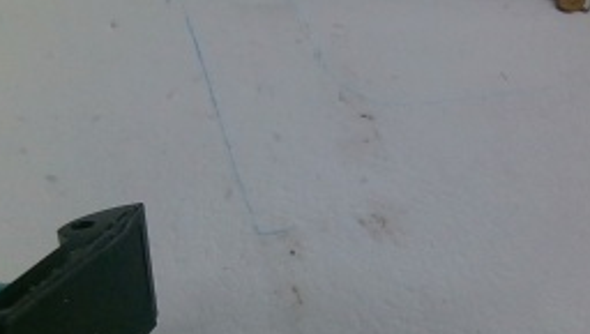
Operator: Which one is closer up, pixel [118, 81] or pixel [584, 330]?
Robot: pixel [584, 330]
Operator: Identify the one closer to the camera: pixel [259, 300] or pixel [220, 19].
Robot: pixel [259, 300]
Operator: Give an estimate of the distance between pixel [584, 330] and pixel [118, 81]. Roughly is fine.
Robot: roughly 20 cm
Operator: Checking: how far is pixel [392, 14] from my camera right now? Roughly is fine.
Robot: roughly 27 cm
